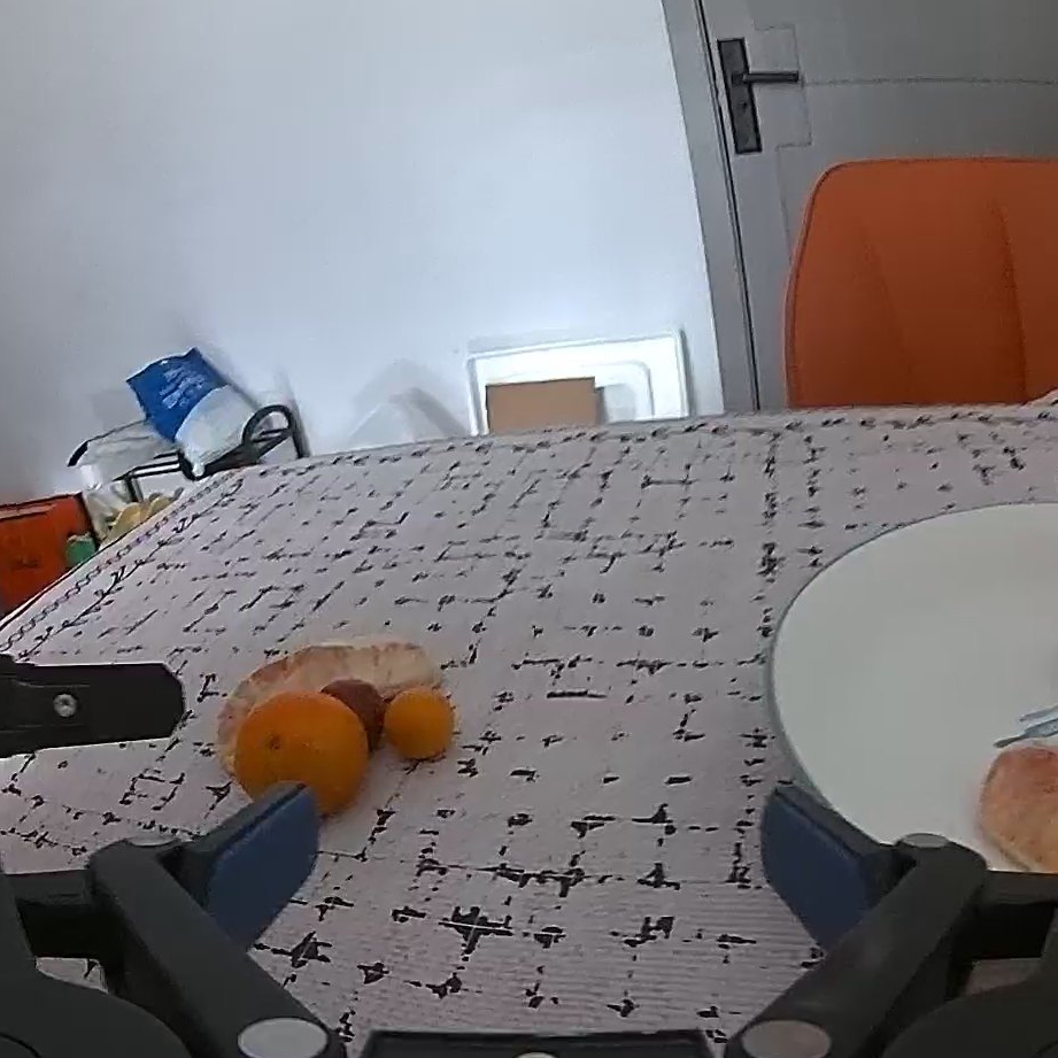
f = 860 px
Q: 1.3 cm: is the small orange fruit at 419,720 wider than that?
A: Yes
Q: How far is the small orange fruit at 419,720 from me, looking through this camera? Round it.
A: 28 cm
